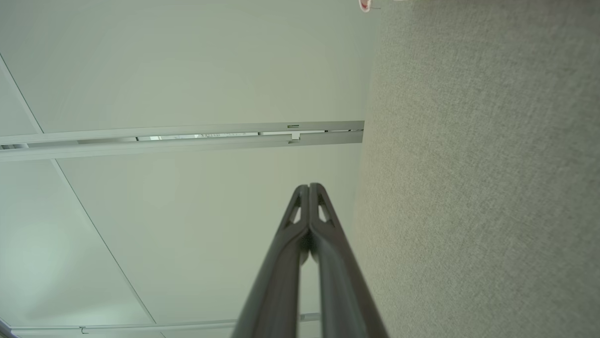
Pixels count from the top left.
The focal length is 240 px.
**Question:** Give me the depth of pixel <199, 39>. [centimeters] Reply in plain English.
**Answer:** Pixel <199, 39> sits 59.2 centimeters from the camera.

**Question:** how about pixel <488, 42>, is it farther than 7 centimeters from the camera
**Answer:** Yep

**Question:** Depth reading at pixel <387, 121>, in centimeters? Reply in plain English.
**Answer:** The distance from the camera to pixel <387, 121> is 30.7 centimeters.

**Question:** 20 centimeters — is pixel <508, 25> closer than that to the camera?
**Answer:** Yep

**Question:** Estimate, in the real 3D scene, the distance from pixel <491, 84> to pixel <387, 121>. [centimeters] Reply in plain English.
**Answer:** Going straight from pixel <491, 84> to pixel <387, 121> covers 15.8 centimeters.

